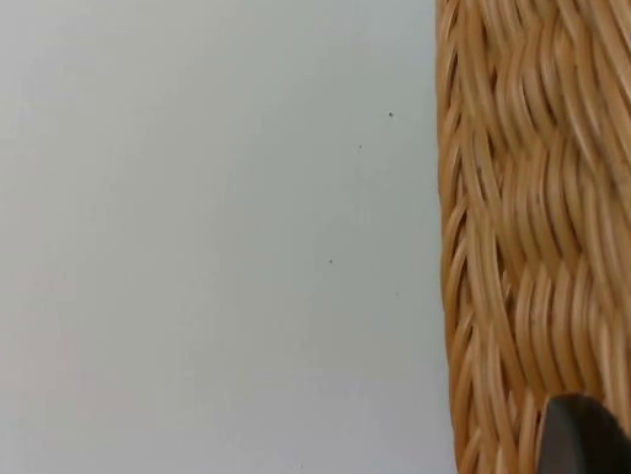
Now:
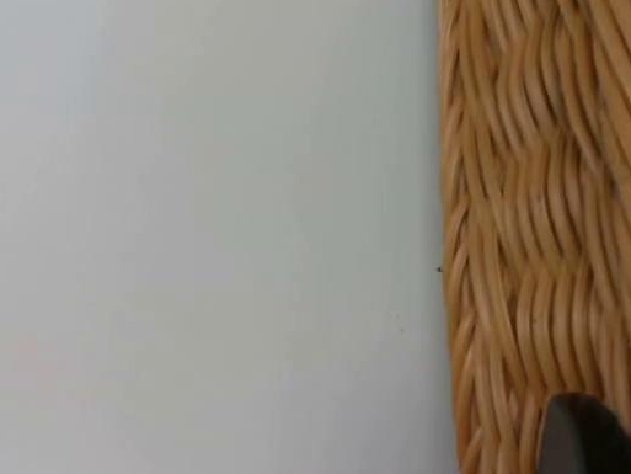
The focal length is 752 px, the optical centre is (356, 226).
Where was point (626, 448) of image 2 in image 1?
on the gripper
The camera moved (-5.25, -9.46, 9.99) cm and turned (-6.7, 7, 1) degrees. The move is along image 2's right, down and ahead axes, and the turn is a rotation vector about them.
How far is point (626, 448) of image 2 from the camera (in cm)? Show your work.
In image 1: it moves with the camera, so can't triangulate
Depth by eye ≈ 9.4 cm
